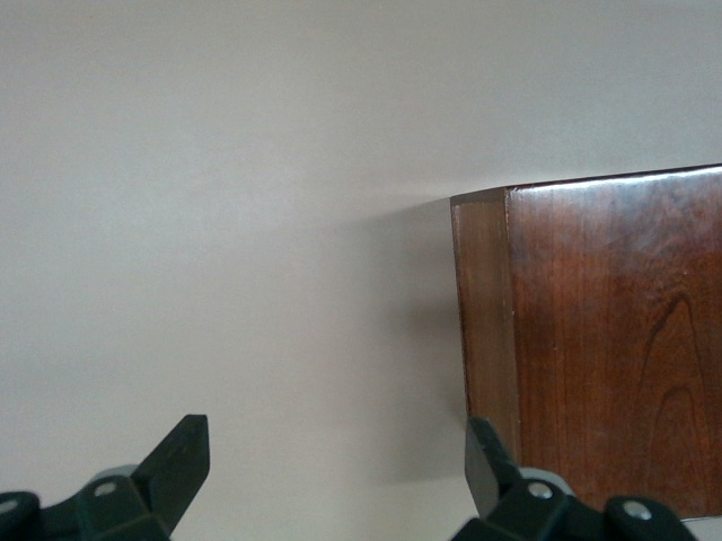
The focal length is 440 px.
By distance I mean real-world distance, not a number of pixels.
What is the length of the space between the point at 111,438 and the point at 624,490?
652 mm

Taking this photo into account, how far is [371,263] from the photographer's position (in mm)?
605

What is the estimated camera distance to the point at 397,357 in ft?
2.043

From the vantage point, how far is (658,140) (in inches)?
23.47

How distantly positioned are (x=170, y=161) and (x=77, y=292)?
22.3cm

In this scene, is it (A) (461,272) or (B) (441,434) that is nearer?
(A) (461,272)

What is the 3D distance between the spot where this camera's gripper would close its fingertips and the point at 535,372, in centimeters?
30.0

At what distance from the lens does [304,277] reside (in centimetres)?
60.5

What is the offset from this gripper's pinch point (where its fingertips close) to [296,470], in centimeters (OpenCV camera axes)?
(-9.0, 22.5, 47.5)

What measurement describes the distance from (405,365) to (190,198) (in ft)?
1.233

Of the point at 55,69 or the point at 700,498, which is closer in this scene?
the point at 700,498

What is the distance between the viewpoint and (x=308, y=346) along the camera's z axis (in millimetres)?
617

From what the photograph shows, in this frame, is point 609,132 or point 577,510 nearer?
point 577,510

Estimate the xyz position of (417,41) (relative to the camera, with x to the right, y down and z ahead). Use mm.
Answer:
(70, -307, 570)

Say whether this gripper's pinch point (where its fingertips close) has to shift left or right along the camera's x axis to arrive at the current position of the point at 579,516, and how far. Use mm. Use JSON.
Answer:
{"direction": "right", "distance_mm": 61}

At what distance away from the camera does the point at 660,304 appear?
404 millimetres

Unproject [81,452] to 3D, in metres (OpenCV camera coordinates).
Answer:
(-0.408, 0.256, 0.625)

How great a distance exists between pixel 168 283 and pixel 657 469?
2.003ft

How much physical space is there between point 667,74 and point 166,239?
714 mm

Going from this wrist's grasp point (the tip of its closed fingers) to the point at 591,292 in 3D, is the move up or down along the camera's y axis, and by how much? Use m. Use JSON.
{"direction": "up", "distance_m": 0.046}

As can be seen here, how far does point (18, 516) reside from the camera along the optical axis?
9.4 cm

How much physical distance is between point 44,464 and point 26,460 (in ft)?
0.084

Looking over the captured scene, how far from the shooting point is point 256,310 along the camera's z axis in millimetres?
608

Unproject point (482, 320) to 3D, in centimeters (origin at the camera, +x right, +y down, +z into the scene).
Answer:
(13.7, 5.3, 50.8)

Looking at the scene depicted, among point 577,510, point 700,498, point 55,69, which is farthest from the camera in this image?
point 55,69

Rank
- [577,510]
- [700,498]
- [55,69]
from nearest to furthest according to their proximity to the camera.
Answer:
[577,510] < [700,498] < [55,69]

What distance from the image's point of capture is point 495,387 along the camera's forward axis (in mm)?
481
